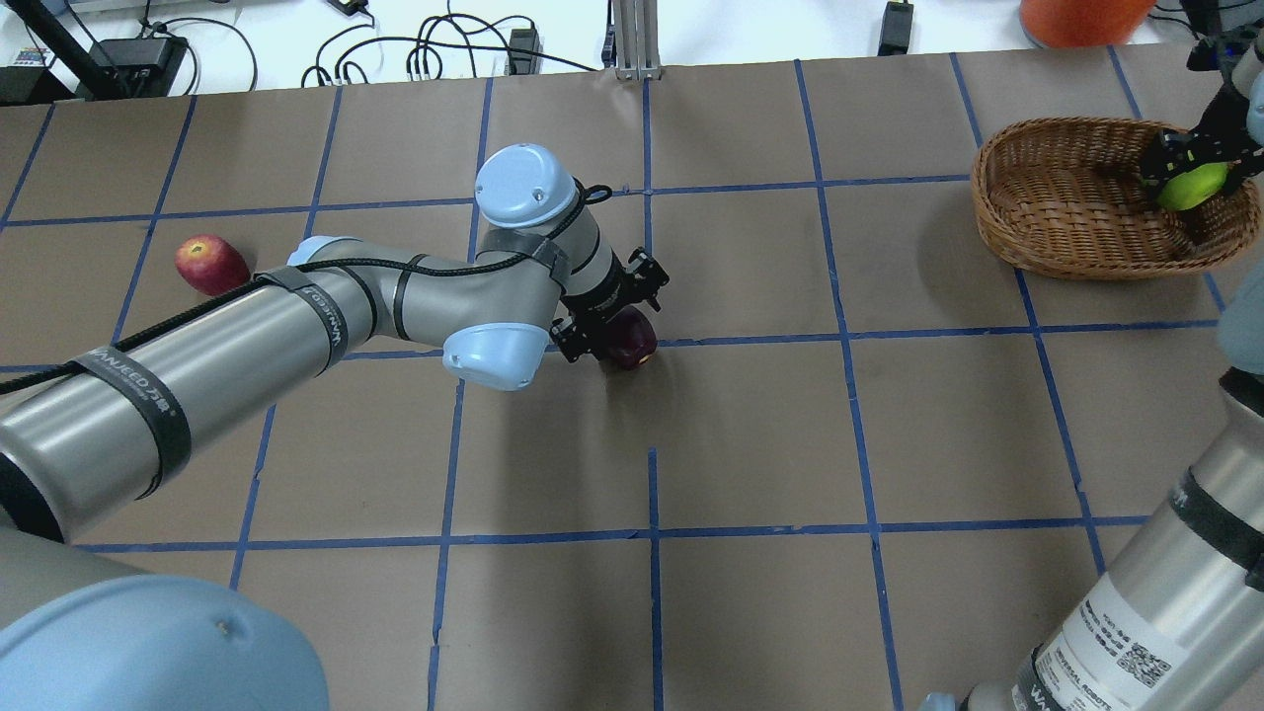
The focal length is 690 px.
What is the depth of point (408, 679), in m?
0.739
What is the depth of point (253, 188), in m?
1.033
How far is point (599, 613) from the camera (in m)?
0.751
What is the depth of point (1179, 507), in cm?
39.6
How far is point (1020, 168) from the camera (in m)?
0.943
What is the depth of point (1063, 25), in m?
1.096
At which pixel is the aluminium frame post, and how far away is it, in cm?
(635, 22), 97.2 cm
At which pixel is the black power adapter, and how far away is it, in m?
(149, 67), 1.226 m
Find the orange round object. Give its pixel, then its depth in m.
(1058, 24), 1.101 m
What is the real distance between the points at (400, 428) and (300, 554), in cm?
18.0
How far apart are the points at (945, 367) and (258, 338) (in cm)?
74.7
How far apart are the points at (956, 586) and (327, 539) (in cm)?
70.8
